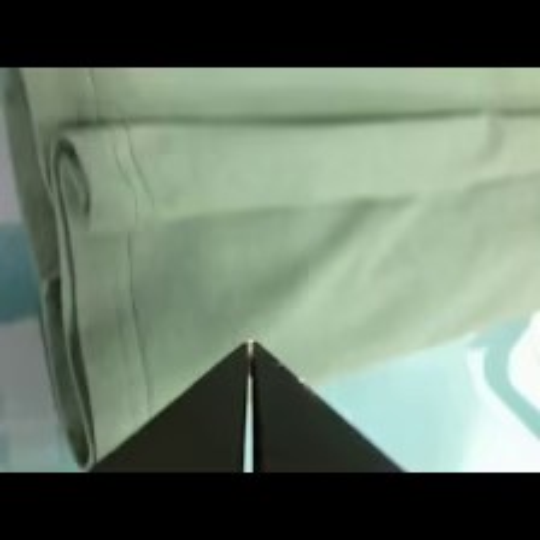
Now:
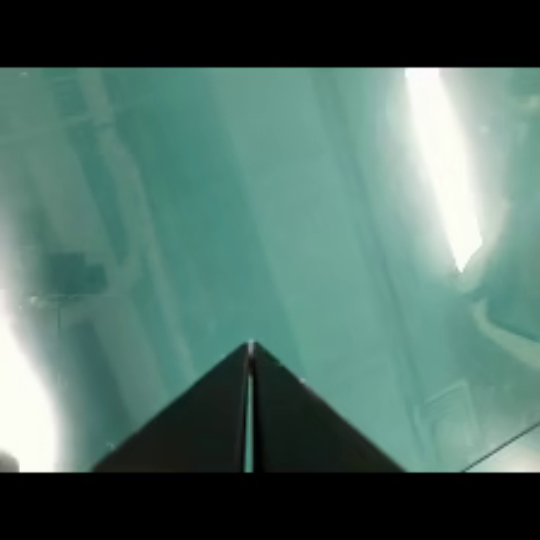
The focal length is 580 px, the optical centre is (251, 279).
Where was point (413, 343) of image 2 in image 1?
out of view
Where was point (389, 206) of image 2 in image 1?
out of view
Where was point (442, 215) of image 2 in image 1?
out of view
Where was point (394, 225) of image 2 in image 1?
out of view
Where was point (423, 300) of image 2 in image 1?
out of view
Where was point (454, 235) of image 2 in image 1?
out of view
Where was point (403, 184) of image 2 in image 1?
out of view
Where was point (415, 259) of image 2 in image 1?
out of view
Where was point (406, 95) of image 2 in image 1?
out of view
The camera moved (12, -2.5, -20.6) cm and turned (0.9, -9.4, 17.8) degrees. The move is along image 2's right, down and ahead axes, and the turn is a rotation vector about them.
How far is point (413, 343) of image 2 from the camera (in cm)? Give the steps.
Same point in image 1: out of view, so can't triangulate
Depth: about 54.0 cm
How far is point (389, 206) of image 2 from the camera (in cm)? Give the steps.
Same point in image 1: out of view, so can't triangulate
Depth: about 51.9 cm
